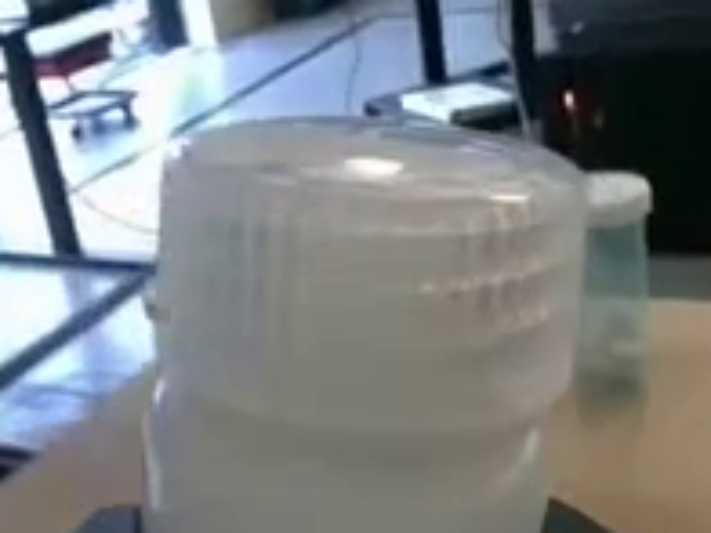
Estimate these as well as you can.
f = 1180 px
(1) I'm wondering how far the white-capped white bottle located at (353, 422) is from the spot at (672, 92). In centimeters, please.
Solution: 290.9 centimetres
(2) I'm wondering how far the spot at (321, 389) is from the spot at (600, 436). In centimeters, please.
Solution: 27.5 centimetres
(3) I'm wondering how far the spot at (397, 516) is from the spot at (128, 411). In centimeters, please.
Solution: 32.1 centimetres
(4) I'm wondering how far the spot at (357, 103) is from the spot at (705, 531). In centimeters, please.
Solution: 403.9 centimetres
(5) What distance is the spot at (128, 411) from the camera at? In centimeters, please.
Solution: 39.4 centimetres
